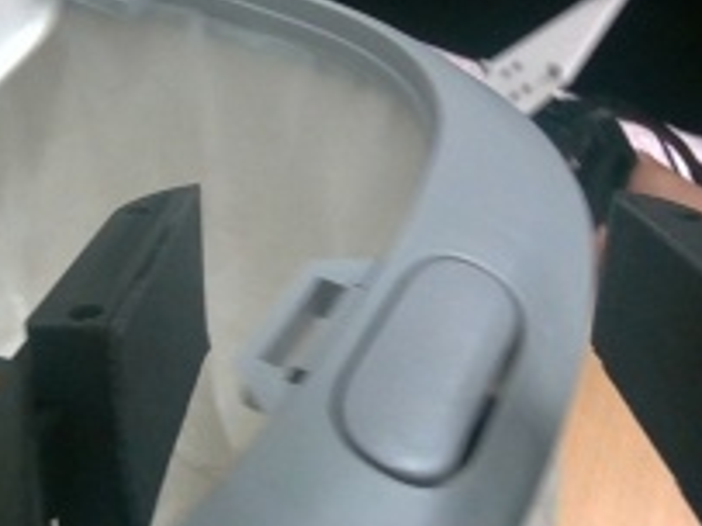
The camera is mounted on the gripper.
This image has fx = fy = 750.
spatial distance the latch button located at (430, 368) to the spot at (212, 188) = 15cm
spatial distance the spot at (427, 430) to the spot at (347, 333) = 2cm
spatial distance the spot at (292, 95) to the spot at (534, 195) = 9cm
